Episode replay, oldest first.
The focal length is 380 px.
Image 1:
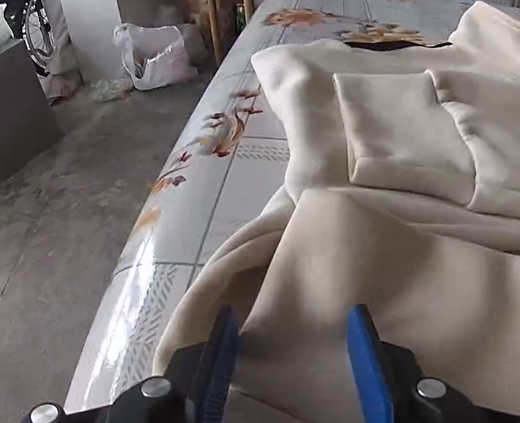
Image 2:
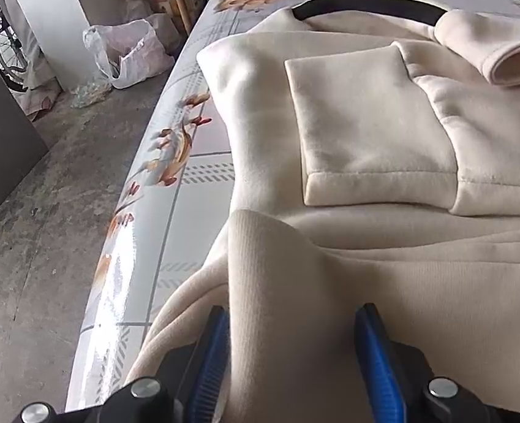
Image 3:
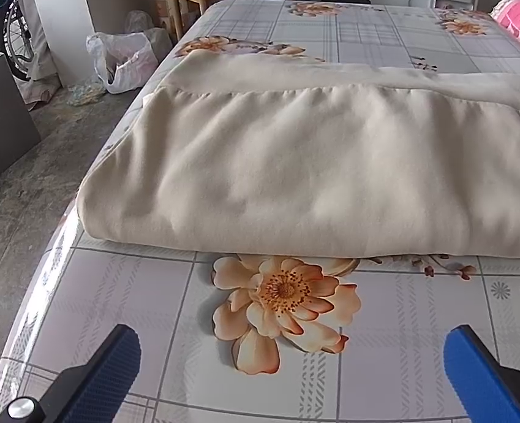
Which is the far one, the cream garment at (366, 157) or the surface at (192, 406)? cream garment at (366, 157)
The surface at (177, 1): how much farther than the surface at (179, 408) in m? 1.14
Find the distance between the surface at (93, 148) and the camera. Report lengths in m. 1.21
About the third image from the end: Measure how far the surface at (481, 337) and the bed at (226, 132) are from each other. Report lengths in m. 0.19
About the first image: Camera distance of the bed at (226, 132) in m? 0.24
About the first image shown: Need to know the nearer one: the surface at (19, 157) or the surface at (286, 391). surface at (286, 391)
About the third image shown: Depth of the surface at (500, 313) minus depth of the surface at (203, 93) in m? -0.14
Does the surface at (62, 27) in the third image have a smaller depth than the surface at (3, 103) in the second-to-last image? Nope.
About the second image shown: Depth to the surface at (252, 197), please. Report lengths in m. 0.15
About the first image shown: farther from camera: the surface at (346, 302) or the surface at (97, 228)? surface at (97, 228)
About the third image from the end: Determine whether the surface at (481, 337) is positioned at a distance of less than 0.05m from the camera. Nope.
